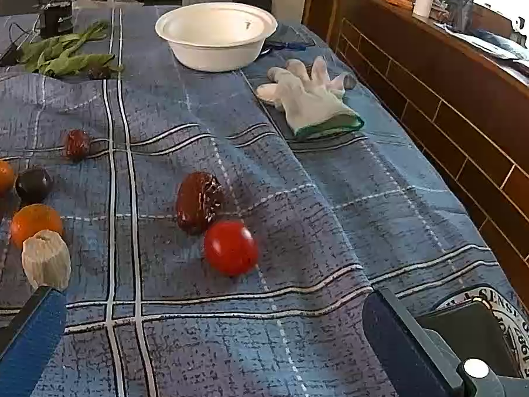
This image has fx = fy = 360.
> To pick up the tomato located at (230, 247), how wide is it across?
Roughly 2.8 cm.
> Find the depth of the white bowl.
Roughly 45.4 cm.
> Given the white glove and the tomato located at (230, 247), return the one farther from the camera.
The white glove.
